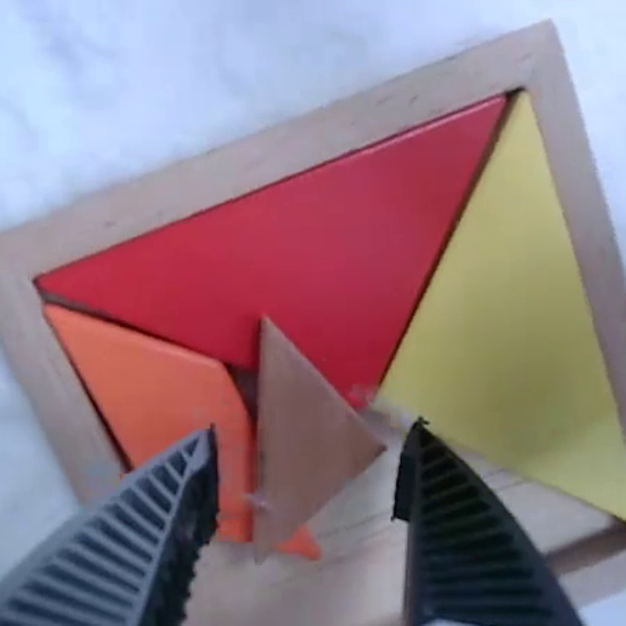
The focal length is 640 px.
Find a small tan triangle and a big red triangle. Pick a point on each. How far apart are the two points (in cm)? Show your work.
Small tan triangle: at (303, 439), depth ≈ 12.8 cm
Big red triangle: at (327, 268), depth ≈ 12.4 cm
Offset across the image ≈ 3.4 cm
Depth offset = 12.8 - 12.4 = 0.4 cm
Straight-line distance = sqrt(offset across the image^2 + depth offset^2) = sqrt(3.4^2 + 0.4^2) = 3.4 cm
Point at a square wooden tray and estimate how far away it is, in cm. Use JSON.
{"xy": [2, 303], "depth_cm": 12.3}
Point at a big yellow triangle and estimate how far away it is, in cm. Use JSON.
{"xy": [508, 323], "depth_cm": 12.9}
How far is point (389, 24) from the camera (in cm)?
12.5
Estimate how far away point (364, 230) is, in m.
0.12
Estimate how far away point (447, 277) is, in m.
0.13
